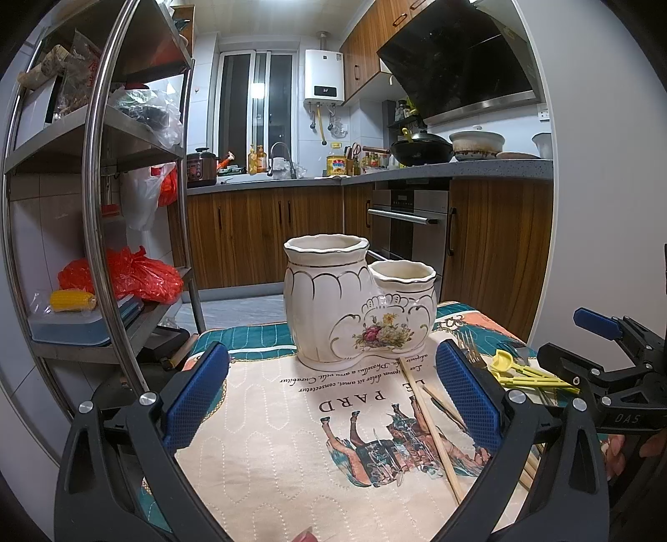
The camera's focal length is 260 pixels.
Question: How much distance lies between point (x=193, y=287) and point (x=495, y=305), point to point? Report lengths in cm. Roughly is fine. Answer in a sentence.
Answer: Between point (x=193, y=287) and point (x=495, y=305), the distance is 98 cm.

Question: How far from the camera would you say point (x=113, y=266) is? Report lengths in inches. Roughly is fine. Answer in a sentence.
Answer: The distance from the camera to point (x=113, y=266) is 17 in.

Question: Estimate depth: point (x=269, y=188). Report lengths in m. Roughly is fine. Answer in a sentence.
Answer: Looking through the camera, point (x=269, y=188) is about 1.55 m away.

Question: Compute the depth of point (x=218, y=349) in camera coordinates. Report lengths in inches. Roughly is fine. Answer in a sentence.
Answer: Point (x=218, y=349) is at a depth of 4 in.

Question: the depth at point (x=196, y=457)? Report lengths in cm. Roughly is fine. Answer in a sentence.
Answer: From where the picture was taken, point (x=196, y=457) is about 14 cm away.

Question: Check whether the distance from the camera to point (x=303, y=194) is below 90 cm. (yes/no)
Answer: No

